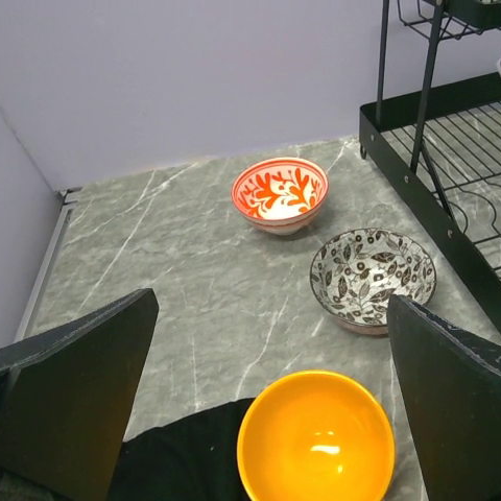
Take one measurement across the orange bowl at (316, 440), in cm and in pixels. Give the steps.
Physical span ≈ 11.0 cm
Edge pixels: (239, 435), (392, 435)
Span in the image = 392 - 239 = 153 px
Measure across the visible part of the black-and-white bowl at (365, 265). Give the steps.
Physical span ≈ 11.0 cm
Edge pixels: (326, 310), (415, 243)
Span in the image = √((415 - 326)² + (310 - 243)²) = 111 px
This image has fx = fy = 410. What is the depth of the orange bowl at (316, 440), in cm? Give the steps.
Distance from the camera = focal length × physical span / span in the image = 410 × 11.0 / 153 = 29.5 cm
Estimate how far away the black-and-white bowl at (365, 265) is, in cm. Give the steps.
Distance from the camera = focal length × physical span / span in the image = 410 × 11.0 / 111 = 40.6 cm
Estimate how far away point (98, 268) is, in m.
0.511
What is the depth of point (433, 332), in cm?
10.5
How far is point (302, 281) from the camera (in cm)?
45.8
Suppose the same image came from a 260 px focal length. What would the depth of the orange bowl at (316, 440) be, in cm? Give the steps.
Distance from the camera = focal length × physical span / span in the image = 260 × 11.0 / 153 = 18.7 cm
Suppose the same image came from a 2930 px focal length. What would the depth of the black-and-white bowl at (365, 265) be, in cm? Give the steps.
Distance from the camera = focal length × physical span / span in the image = 2930 × 11.0 / 111 = 290.4 cm
